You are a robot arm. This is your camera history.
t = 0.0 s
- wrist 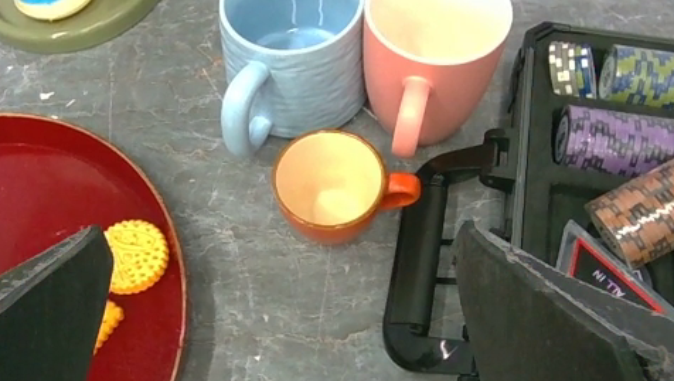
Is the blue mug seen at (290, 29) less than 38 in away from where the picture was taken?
Yes.
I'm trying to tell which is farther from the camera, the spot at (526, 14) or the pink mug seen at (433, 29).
spot at (526, 14)
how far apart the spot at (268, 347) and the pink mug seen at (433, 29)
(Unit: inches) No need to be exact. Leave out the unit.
8
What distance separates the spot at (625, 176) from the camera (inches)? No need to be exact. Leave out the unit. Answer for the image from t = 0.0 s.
14
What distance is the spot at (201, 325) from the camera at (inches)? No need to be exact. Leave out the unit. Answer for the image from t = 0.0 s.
14
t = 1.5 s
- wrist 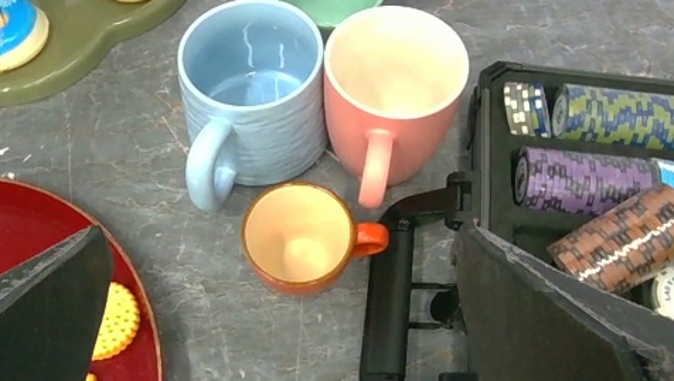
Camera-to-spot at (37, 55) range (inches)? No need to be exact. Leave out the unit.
18
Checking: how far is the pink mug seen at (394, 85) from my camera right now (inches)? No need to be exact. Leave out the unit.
15
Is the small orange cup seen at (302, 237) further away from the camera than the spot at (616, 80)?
No.
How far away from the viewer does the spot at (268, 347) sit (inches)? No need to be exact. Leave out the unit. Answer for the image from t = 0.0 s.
14
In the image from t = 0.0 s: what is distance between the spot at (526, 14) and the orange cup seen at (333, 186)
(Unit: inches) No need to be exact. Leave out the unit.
9
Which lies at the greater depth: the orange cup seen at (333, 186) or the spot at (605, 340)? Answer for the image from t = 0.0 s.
orange cup seen at (333, 186)
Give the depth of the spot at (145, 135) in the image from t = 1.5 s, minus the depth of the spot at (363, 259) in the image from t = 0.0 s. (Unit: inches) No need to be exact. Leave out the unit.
2
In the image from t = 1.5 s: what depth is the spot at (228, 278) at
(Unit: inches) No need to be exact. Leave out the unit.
15
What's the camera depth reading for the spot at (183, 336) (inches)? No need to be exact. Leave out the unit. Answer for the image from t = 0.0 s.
13
